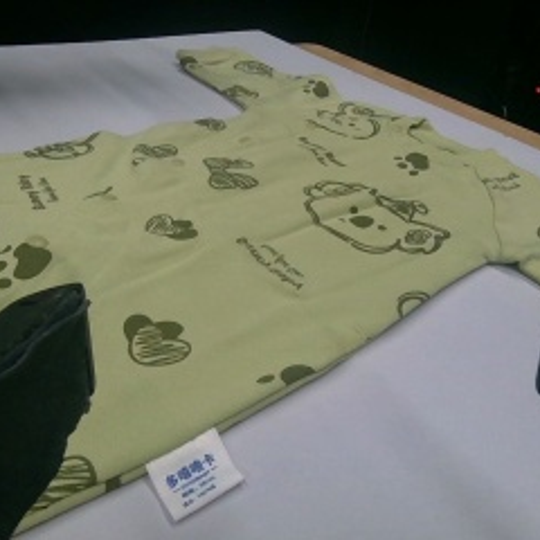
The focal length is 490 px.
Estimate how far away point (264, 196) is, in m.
0.30
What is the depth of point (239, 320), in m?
0.22
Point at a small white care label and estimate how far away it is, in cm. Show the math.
Pixel: (196, 487)
Edges: (158, 495), (228, 454)
Apparent size = √((228 - 158)² + (495 - 454)²) = 81 px
Physical size ≈ 2.5 cm
Depth = focal length · physical size / apparent size = 490 · 2.5 / 81 = 15.1 cm
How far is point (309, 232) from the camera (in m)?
0.28
